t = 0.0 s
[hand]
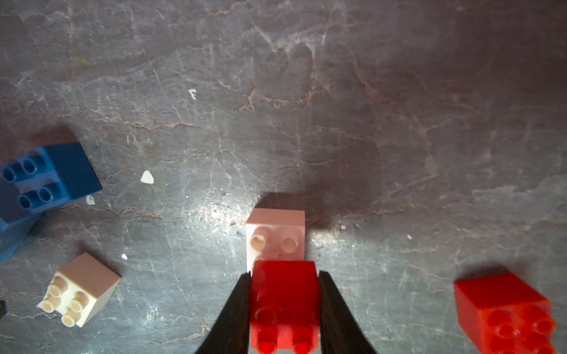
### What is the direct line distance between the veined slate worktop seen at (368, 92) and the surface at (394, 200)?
~5.8 centimeters

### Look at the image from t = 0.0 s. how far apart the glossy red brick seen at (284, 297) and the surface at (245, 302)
~1.7 centimeters

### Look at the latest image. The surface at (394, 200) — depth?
~11.4 centimeters

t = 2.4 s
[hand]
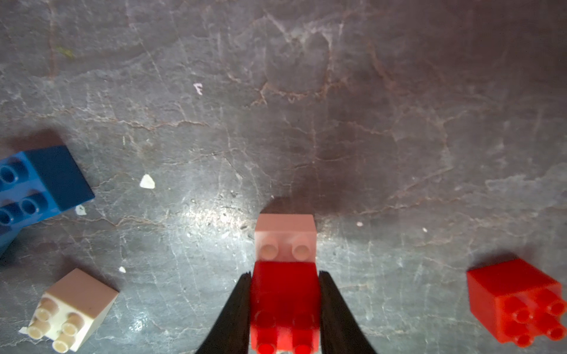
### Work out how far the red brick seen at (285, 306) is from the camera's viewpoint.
~8.5 centimeters

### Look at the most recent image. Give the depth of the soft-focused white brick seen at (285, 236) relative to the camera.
~10.1 centimeters

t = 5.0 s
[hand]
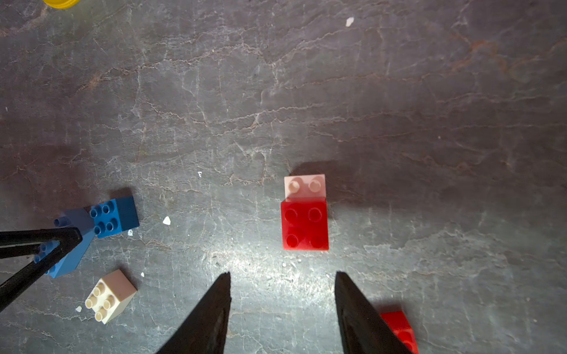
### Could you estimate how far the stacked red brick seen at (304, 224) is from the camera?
~13.5 centimeters

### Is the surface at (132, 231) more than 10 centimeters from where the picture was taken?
yes

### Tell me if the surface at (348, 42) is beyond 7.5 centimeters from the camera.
yes

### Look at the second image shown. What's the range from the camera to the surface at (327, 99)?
~10.1 centimeters

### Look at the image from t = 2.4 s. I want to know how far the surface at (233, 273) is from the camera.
~13.0 centimeters

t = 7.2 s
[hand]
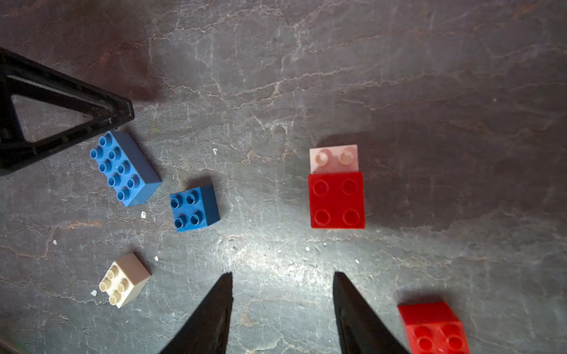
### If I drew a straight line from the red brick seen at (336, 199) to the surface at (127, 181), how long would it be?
~18.4 centimeters

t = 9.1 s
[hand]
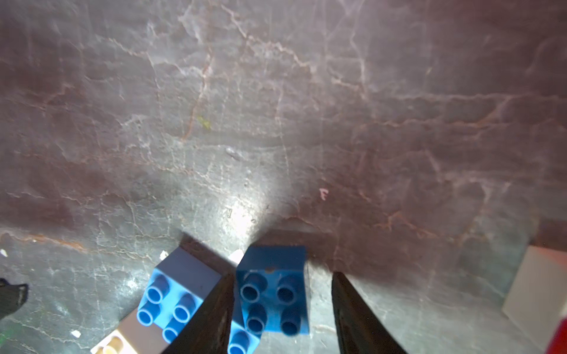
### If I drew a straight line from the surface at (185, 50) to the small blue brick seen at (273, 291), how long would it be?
~11.4 centimeters

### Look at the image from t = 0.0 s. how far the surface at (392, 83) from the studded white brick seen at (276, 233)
~9.2 centimeters

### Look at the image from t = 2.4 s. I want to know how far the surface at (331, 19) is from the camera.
~9.3 centimeters

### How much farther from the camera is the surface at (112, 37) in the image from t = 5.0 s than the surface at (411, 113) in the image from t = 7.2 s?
7.4 centimeters

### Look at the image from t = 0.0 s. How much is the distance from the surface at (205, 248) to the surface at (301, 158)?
~8.6 centimeters

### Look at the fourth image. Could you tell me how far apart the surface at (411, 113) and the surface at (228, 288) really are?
~15.5 centimeters

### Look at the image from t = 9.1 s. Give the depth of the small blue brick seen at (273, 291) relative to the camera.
~9.1 centimeters

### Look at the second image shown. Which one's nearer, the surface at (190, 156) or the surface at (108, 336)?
the surface at (190, 156)

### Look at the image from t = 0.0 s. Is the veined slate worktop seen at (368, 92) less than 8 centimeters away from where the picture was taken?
no

